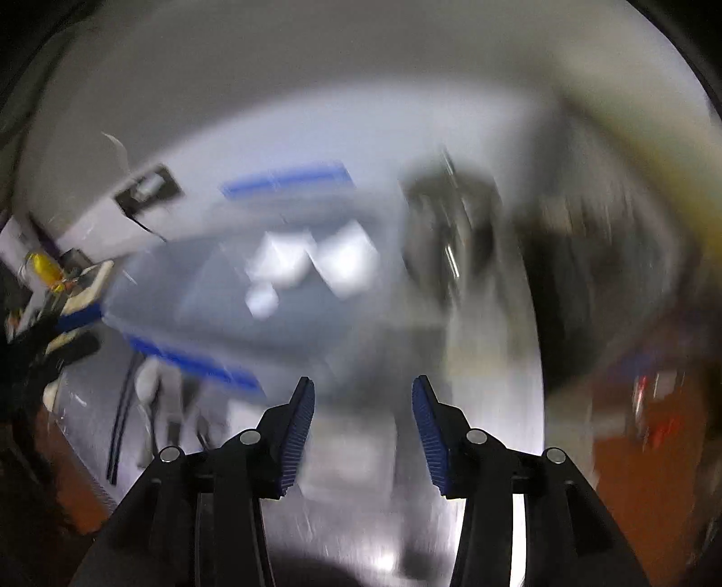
In camera coordinates, pixel <456, 225> has a depth of 22.5 centimetres.
Going straight from pixel <395, 303> to pixel <243, 81> covers 36.9 centimetres.
Taking depth into account, pixel <456, 225> and pixel <557, 132> are 22.5 centimetres apart.
The distance between the camera and pixel <530, 440> comes out to 20.8 centimetres.
Looking through the camera, pixel <419, 344> is about 29.2 centimetres away.
From pixel <419, 344> to pixel <530, 440> it is 15.8 centimetres.
